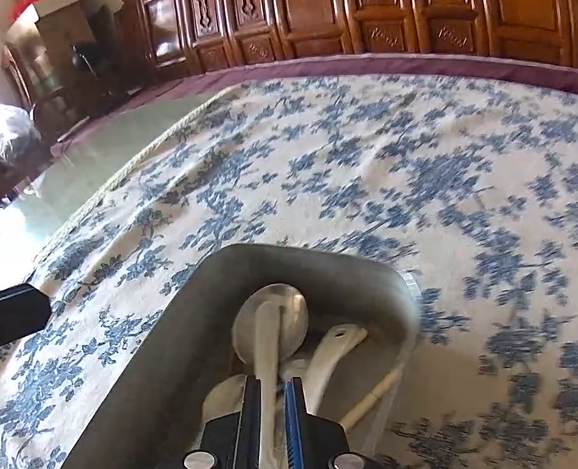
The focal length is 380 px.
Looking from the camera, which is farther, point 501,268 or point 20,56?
point 20,56

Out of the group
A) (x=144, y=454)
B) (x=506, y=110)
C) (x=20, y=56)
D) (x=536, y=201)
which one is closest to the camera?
(x=144, y=454)

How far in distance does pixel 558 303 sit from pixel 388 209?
14.4 cm

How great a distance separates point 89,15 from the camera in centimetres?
154.1

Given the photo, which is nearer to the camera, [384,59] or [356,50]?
[384,59]

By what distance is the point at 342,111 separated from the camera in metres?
0.46

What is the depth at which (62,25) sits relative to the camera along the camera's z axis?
1.42 m

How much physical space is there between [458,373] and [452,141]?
0.26m

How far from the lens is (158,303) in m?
0.27

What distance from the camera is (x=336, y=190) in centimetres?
31.8

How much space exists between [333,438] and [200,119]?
56.0cm

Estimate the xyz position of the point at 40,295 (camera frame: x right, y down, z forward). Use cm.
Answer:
(-10.5, 2.2, 13.2)

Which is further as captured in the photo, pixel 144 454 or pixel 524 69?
pixel 524 69

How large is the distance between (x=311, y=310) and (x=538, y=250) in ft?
0.54

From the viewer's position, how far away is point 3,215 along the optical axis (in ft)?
2.02

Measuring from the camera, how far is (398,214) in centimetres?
27.8

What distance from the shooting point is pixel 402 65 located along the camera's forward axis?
3.045 feet

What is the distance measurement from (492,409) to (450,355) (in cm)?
3.9

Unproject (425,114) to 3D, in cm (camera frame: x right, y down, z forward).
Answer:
(16.0, -14.7, 41.0)

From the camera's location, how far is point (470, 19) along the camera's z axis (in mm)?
893

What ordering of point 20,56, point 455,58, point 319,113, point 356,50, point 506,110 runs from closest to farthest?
1. point 506,110
2. point 319,113
3. point 455,58
4. point 356,50
5. point 20,56

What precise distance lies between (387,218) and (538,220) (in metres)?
0.12

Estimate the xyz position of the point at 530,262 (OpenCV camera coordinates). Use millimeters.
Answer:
(162, 12, 215)
